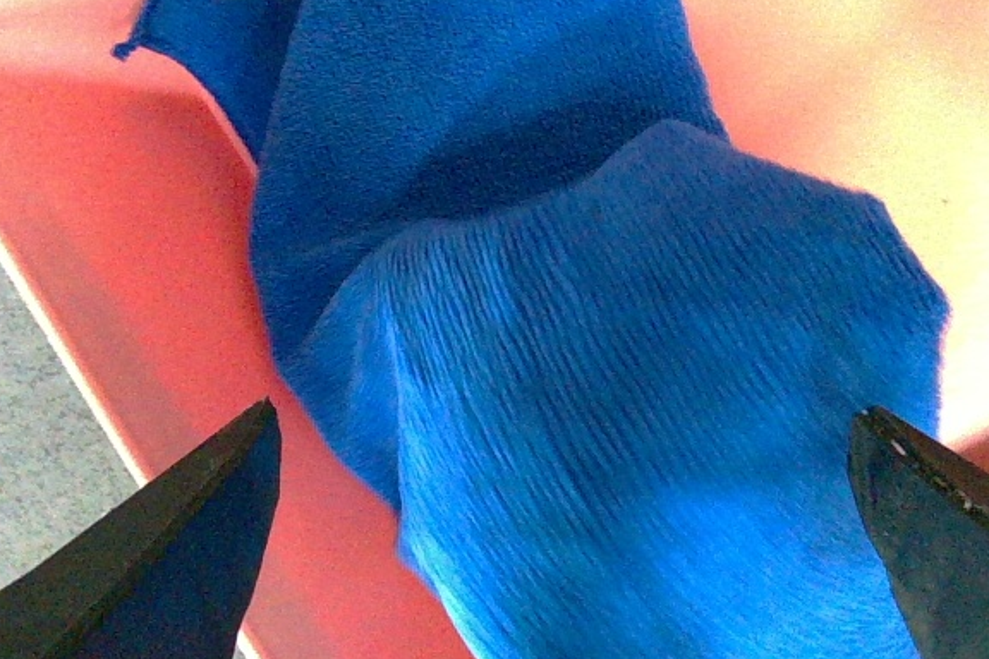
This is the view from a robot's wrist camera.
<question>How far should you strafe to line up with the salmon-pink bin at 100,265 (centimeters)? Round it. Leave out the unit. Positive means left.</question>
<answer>10</answer>
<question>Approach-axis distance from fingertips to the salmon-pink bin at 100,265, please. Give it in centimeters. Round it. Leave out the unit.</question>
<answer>7</answer>
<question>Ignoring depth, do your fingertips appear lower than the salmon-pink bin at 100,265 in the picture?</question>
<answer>yes</answer>
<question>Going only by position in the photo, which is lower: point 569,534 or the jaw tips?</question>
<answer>point 569,534</answer>
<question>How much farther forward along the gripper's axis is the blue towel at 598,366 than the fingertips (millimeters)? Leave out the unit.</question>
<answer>15</answer>
